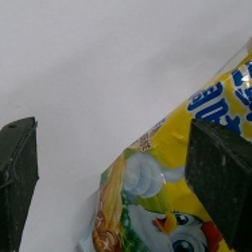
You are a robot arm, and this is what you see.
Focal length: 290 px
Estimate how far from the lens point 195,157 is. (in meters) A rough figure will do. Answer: about 0.10m
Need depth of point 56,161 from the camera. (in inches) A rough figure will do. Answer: about 9in
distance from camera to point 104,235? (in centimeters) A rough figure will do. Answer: about 18cm
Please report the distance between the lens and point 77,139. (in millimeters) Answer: about 252mm
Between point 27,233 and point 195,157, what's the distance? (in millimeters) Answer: about 143mm
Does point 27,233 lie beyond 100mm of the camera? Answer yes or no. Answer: yes
